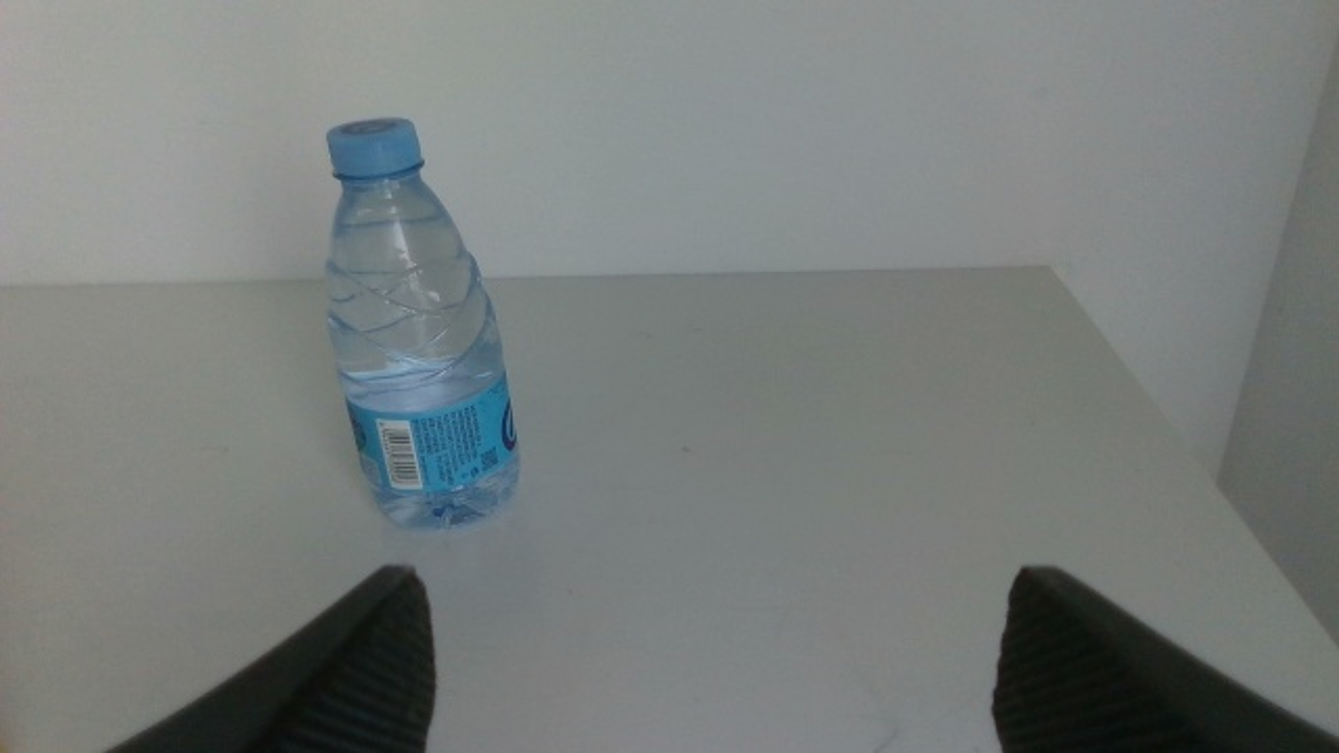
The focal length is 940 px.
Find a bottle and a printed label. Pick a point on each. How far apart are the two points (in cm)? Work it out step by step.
Bottle: at (411, 321), depth ≈ 36.1 cm
Printed label: at (434, 450), depth ≈ 38.5 cm
Difference across the image ≈ 5.1 cm
Depth difference = 38.5 - 36.1 = 2.4 cm
Total distance = √(difference across the image² + depth difference²) = √(5.1² + 2.4²) = 5.6 cm
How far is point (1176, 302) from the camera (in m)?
0.634
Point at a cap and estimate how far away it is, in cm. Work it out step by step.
Location: (373, 145)
Opposite edges: (331, 154), (416, 142)
Size in the image = √((416 - 331)² + (154 - 142)²) = 86 px
Real size ≈ 3.0 cm
Distance = focal length × real size / size in the image = 940 × 3.0 / 86 = 32.8 cm
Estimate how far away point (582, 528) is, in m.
0.404
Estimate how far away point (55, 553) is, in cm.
40.4
